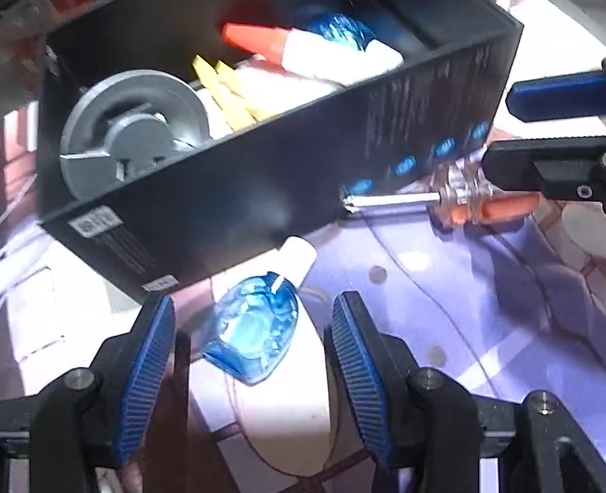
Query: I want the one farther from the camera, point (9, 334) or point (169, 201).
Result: Point (9, 334)
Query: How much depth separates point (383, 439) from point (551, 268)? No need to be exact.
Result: 8 cm
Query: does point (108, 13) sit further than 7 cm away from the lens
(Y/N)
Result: Y
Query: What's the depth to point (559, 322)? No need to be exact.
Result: 14 cm
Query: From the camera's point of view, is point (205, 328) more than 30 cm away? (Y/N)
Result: N
